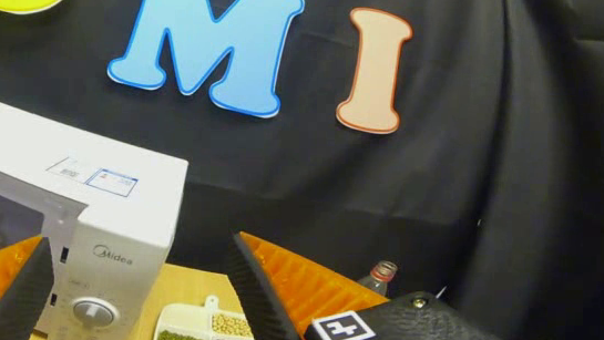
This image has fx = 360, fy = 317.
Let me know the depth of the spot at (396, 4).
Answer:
approximately 73.6cm
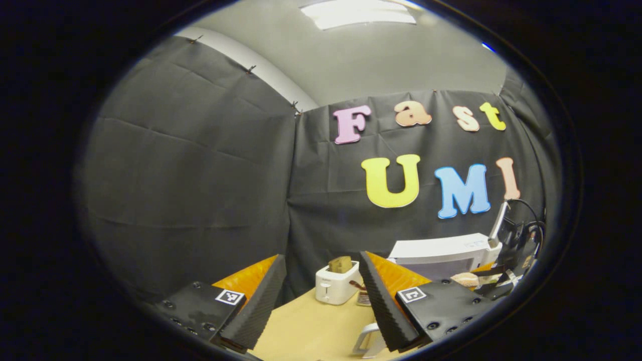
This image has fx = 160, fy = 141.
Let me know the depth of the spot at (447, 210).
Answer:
approximately 65.2cm
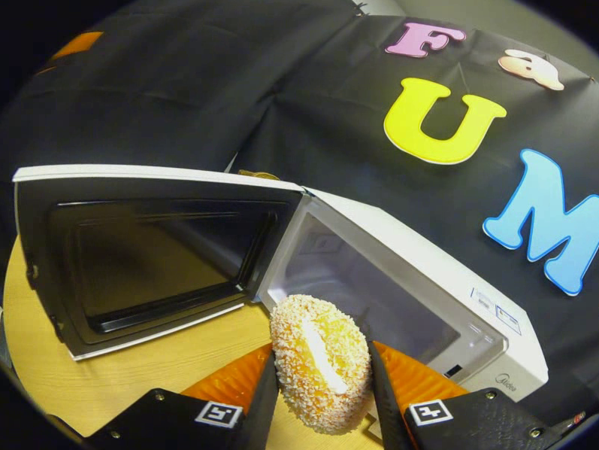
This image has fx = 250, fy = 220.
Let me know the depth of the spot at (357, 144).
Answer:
approximately 69.7cm
